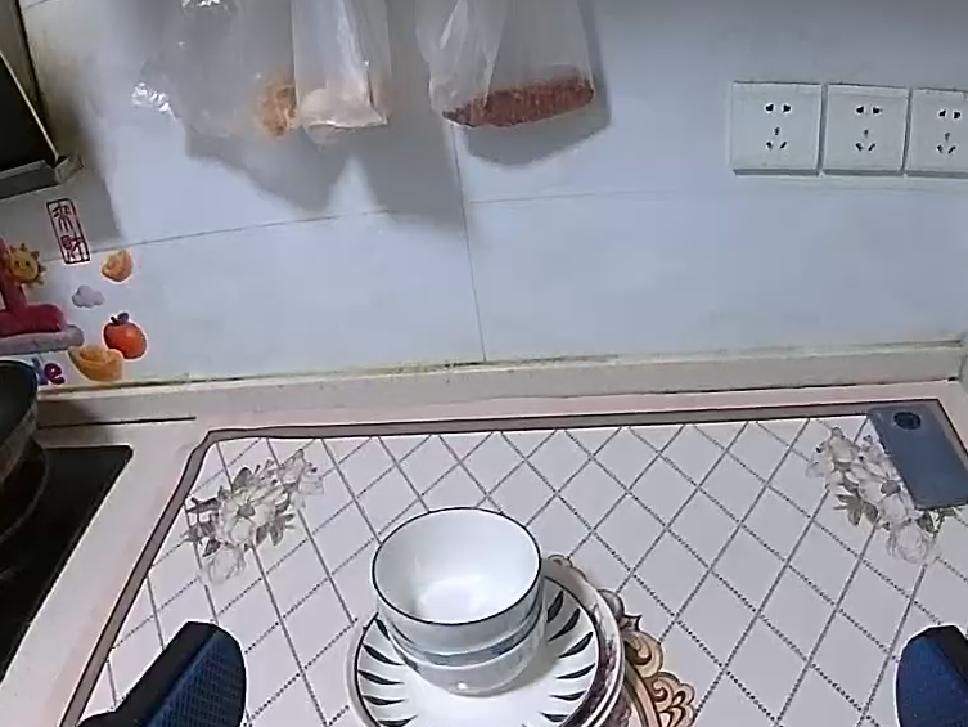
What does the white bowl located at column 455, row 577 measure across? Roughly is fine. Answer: 0.12 metres.
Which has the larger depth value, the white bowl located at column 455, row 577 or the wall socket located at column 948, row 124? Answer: The wall socket.
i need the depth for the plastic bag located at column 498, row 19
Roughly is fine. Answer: 0.63 metres.
